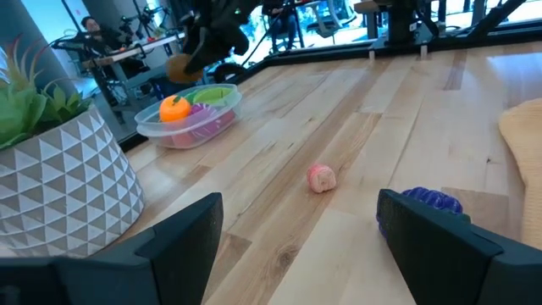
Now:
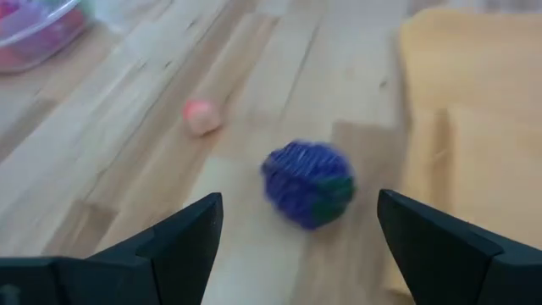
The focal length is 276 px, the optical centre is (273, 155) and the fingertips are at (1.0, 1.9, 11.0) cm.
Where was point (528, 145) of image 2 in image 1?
out of view
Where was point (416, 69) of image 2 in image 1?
[521, 147]
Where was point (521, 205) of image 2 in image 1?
out of view
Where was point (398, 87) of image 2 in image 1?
[505, 163]
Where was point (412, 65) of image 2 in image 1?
[516, 144]
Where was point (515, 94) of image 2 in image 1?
out of view
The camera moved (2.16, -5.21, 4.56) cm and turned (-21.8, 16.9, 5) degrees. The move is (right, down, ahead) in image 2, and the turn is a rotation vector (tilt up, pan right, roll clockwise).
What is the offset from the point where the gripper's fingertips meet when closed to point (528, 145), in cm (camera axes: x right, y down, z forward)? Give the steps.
In image 1: out of view, so can't triangulate
Estimated depth ≈ 16.7 cm
Right of the camera ≈ 15.7 cm
Down from the camera ≈ -0.6 cm
Offset = (right, down, depth) − fingertips = (15.7, -0.6, 16.7) − (1.0, 1.9, 11.0) = (14.7, -2.5, 5.7) cm
Between the fingers? no
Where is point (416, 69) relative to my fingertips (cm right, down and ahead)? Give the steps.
In image 1: (521, 147)
Lens distortion: small
With the camera's turn undone = (521, 147) rotated by (21.8, -16.9, -5) degrees = (411, 30)
Disparity in y = 30 − 69 = -39 px
Pixels from centre = 30 − 155 = -125 px
Depth = (focal length × move down − pixels from centre × move ahead) ÷ disparity = (276 × (-5.21) − (-125) × 4.56) ÷ (-39) = (-1437.96 − (-570)) ÷ (-39) = -867.96 ÷ (-39) = 22.3 cm
Right of the camera ≈ 11.7 cm
Down from the camera ≈ -7.0 cm
Offset = (right, down, depth) − fingertips = (11.7, -7.0, 22.3) − (1.0, 1.9, 11.0) = (10.7, -8.9, 11.3) cm
Between the fingers? no
